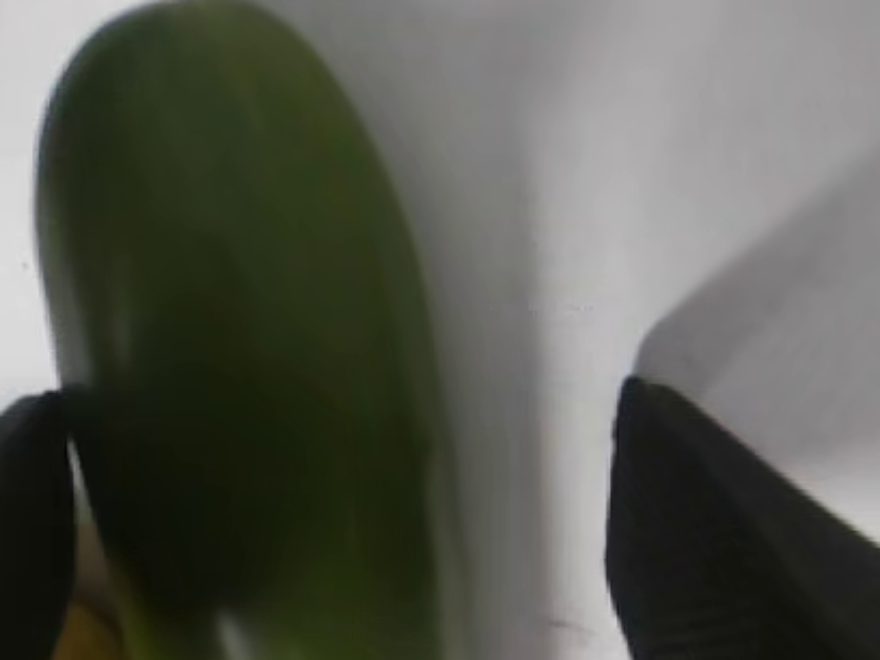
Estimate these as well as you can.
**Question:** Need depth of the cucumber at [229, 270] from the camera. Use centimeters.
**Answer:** 10.1

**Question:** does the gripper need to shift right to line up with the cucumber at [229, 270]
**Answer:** No.

